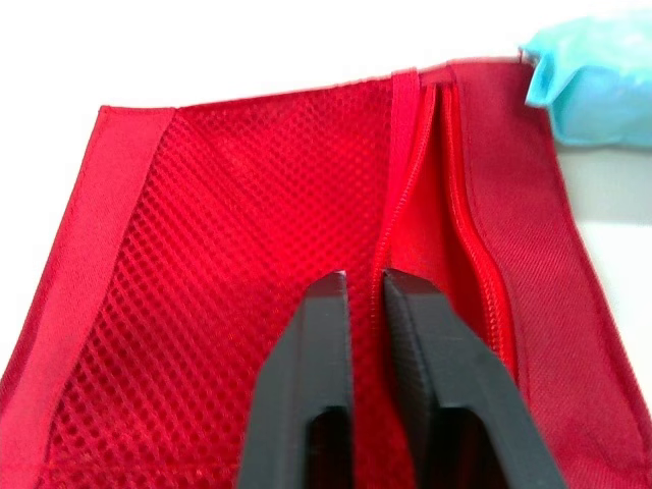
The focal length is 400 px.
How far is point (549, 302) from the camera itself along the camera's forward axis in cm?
9.9

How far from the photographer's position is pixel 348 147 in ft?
0.445

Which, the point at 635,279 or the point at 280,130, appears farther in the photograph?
the point at 280,130

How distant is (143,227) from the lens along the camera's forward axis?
0.429ft

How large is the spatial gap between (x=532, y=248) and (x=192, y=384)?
9.7cm

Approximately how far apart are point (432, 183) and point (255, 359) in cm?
7.2

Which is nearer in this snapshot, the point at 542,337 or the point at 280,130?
the point at 542,337

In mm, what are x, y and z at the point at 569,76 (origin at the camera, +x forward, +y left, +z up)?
(114, -70, 49)

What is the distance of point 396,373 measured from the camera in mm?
83

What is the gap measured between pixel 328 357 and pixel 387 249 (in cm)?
5.3

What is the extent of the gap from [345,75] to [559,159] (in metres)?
0.088

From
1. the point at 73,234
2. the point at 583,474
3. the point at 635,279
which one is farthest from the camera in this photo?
the point at 73,234

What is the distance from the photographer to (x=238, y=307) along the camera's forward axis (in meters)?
0.112

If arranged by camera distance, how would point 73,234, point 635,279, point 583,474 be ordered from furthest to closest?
1. point 73,234
2. point 635,279
3. point 583,474

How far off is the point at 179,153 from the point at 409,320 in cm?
11.3

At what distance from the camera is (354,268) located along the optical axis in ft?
0.364

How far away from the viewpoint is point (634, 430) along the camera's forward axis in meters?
0.085

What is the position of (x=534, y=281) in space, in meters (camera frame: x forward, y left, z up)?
(0.101, -0.052, -0.009)

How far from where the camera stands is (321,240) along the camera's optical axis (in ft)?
0.386

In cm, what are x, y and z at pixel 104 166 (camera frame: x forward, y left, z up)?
(15.1, 8.6, 3.1)

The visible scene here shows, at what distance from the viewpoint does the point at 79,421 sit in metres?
0.100

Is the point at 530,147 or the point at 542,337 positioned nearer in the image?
the point at 542,337

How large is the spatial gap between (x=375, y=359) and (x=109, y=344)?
7.4 centimetres
